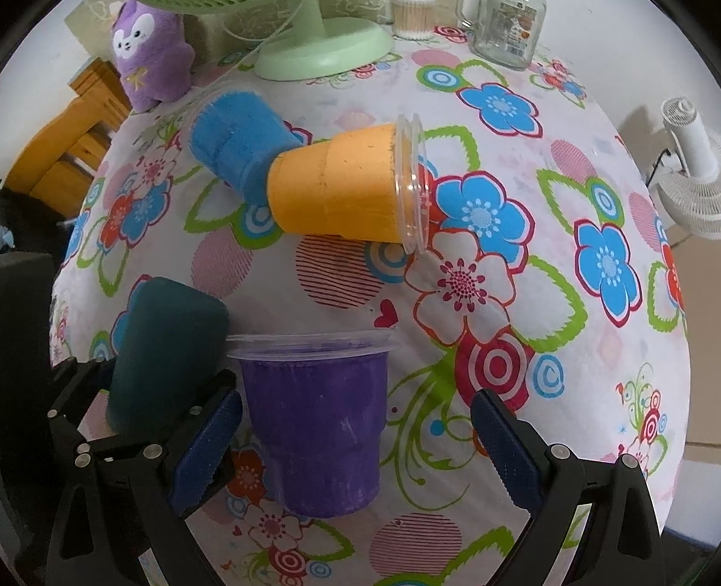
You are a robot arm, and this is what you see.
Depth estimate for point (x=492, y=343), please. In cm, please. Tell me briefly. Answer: In this image, the depth of point (x=492, y=343) is roughly 15.3 cm.
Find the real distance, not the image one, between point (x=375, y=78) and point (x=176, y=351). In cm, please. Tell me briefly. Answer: A straight line from point (x=375, y=78) to point (x=176, y=351) would be 29.4 cm long.
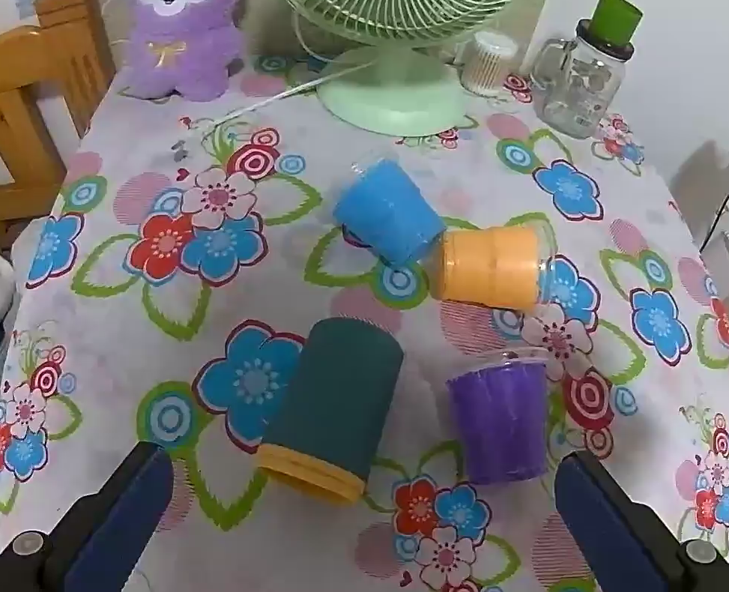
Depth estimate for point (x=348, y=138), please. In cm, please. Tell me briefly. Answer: In this image, the depth of point (x=348, y=138) is roughly 46.1 cm.
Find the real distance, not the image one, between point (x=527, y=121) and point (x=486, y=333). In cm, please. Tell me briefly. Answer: A straight line from point (x=527, y=121) to point (x=486, y=333) would be 31.5 cm long.
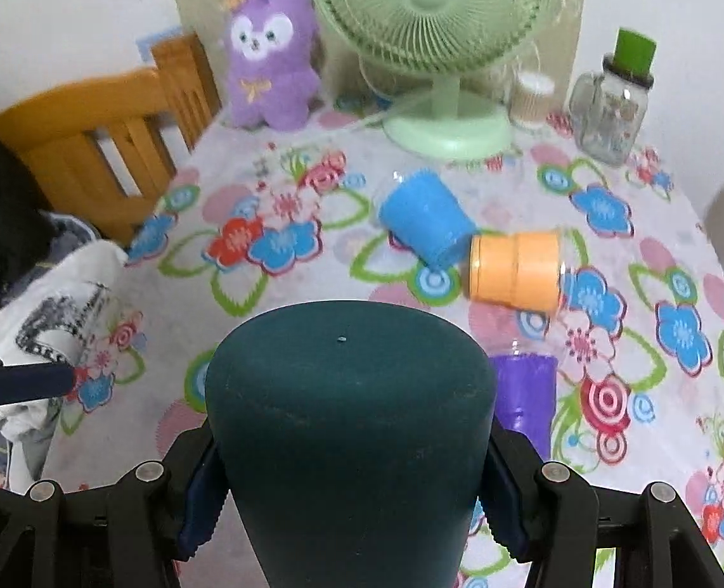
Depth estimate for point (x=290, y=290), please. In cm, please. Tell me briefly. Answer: In this image, the depth of point (x=290, y=290) is roughly 34.6 cm.
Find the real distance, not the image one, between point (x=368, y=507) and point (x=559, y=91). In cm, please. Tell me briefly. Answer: A straight line from point (x=368, y=507) to point (x=559, y=91) would be 64.1 cm long.
